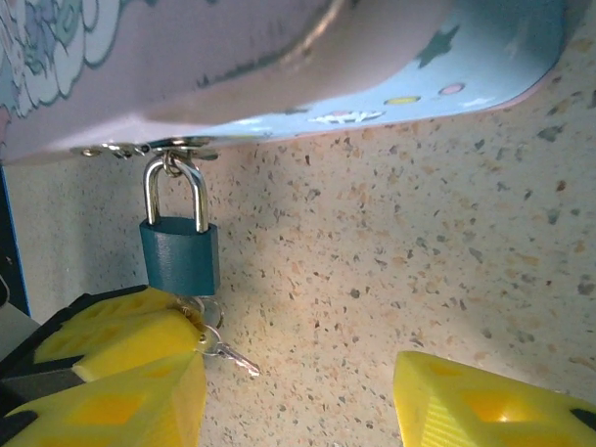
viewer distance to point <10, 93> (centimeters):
11
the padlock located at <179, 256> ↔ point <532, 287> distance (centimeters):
10
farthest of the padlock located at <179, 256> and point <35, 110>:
padlock located at <179, 256>
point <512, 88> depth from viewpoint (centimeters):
8
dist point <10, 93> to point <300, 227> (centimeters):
10
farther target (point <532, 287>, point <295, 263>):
point <295, 263>
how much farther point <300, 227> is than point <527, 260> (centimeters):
5
